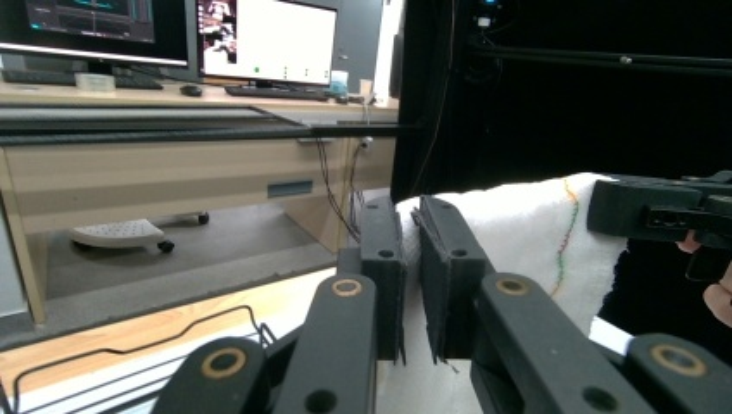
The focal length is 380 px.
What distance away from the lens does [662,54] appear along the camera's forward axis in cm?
102.1

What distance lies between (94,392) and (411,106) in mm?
1367

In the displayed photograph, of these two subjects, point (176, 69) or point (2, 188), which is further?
point (176, 69)

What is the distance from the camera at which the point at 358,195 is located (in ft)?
6.156

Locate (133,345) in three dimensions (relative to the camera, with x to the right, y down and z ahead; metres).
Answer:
(-0.265, 0.158, 0.423)

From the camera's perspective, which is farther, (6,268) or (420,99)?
(420,99)

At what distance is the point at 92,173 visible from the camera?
118.5 centimetres

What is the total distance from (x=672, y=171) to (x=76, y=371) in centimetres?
138.5

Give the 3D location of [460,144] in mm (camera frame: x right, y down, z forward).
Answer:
(399, -270, 1600)

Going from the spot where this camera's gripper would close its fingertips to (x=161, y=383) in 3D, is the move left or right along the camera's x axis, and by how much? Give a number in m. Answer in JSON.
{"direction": "left", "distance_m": 0.208}

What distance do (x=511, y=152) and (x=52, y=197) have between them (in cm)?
158.8

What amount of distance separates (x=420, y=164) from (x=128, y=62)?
1.227 meters

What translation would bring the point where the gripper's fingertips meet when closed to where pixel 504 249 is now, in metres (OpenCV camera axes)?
(0.046, 0.010, 0.038)

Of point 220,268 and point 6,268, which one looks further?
point 220,268

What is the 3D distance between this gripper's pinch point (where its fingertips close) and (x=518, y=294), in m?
0.051

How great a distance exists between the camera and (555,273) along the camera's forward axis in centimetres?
17.0

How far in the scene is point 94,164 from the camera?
46.49 inches

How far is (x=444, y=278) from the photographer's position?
0.253 ft

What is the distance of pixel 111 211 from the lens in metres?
1.256

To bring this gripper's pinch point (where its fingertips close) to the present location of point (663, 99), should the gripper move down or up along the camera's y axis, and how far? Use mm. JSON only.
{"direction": "up", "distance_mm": 315}

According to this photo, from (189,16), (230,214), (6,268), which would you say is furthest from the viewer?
(230,214)

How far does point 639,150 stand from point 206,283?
5.328 feet

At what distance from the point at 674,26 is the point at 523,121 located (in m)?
0.504

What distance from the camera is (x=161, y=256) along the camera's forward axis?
169.1 cm

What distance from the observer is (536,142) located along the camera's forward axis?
54.86 inches

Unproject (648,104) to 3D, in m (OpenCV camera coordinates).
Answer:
(0.824, -0.301, 1.087)

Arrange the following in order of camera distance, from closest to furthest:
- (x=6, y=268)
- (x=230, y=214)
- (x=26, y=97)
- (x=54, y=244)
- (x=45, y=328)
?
(x=26, y=97) < (x=6, y=268) < (x=45, y=328) < (x=54, y=244) < (x=230, y=214)
